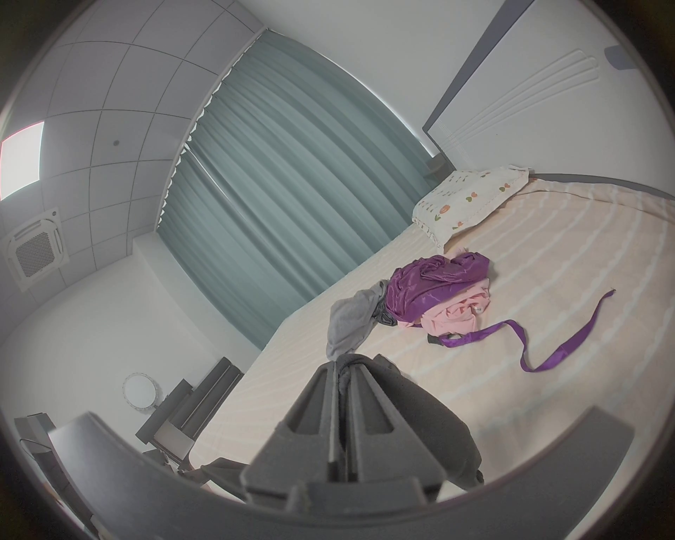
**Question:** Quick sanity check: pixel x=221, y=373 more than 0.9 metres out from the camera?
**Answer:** yes

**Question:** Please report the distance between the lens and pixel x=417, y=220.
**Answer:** From the viewpoint of this photo, pixel x=417, y=220 is 1.0 metres away.

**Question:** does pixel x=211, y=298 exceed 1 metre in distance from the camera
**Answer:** yes

